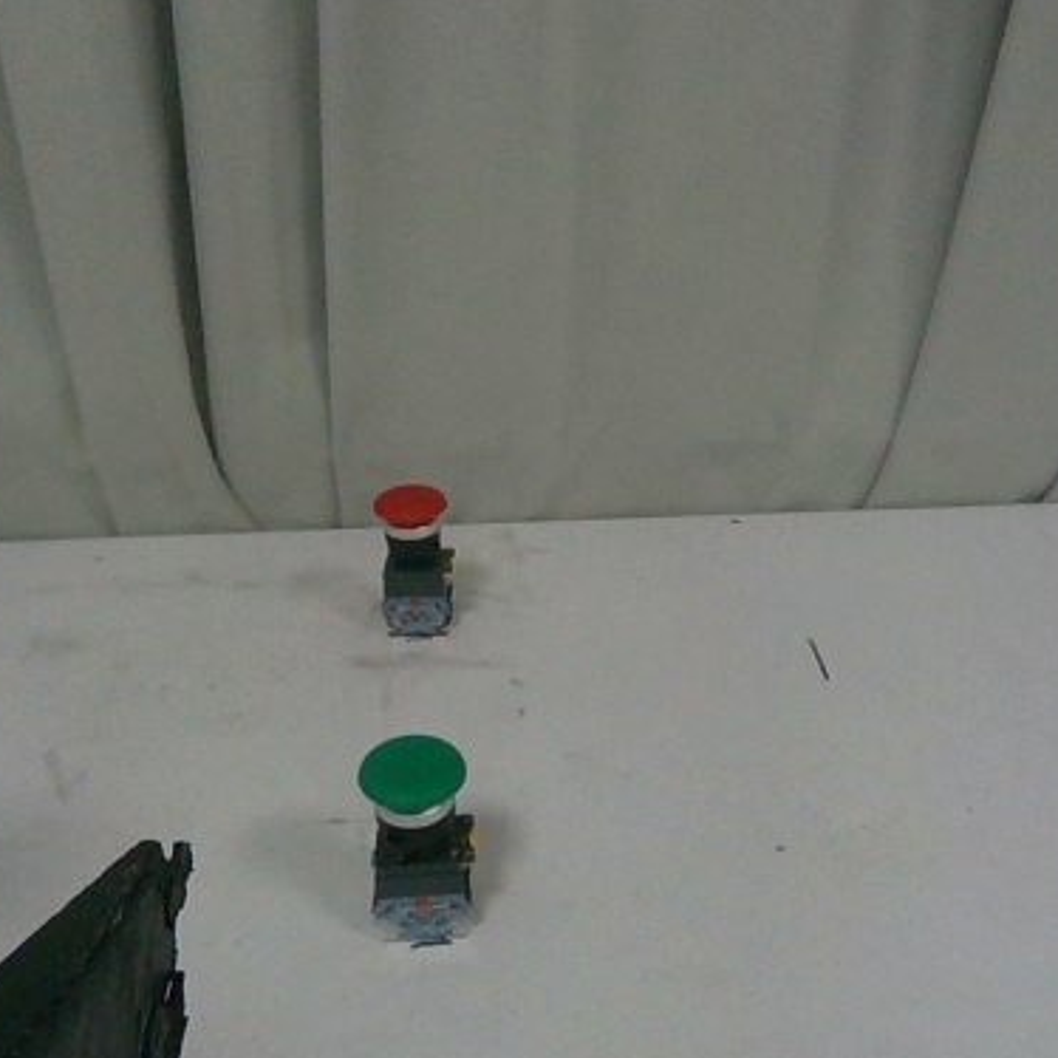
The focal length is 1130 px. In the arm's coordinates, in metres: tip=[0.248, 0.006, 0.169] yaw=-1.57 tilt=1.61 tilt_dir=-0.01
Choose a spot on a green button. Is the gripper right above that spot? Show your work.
Green button: pixel (414, 835)
Going straight down, the gripper lands: below the image
Error right in the image ≈ -0.045 m
Error up in the image ≈ 0.241 m
Image right, in the arm's axes = (cos(yaw), sin(yaw)) = (cos(-1.57), sin(-1.57)) = (0.001, -1.000)
Image up, in the arm's axes = (-sin(yaw), cos(yaw)) = (1.000, 0.001)
Move = error right · image right + error up · image up = -0.045 · (0.001, -1.000) + 0.241 · (1.000, 0.001) = (0.241, 0.045) m
New position = tip + move = (0.248, 0.006) + (0.241, 0.045) = (0.489, 0.051) m
Length of the move = √(0.241² + 0.045²) = 0.245 m
Lined up (within 0.02 m)? 0.245 ≥ 0.02, so no
